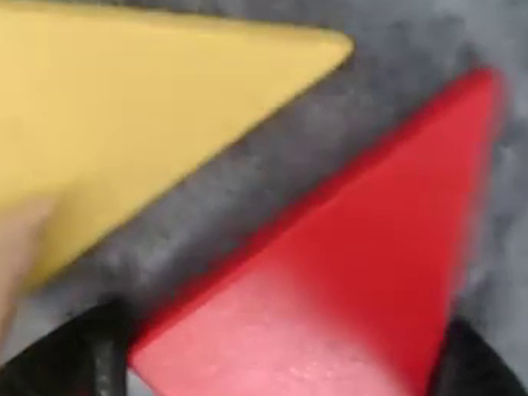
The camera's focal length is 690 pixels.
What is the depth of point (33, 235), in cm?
10.0
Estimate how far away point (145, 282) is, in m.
0.110
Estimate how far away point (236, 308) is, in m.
0.106
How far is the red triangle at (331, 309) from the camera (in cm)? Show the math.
True size ≈ 3.7 cm
Endpoints: (205, 281), (442, 335)
Apparent size = √((442 − 205)² + (335 − 281)²) = 243 px
Depth = focal length × true size ÷ apparent size = 690 × 3.7 ÷ 243 = 10.5 cm
